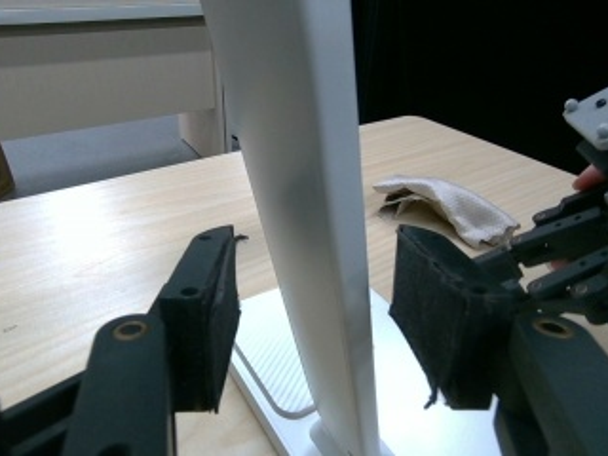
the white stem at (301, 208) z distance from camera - 3.7 inches
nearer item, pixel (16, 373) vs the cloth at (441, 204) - pixel (16, 373)
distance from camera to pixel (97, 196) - 17.3 inches
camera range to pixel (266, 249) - 14.6 inches
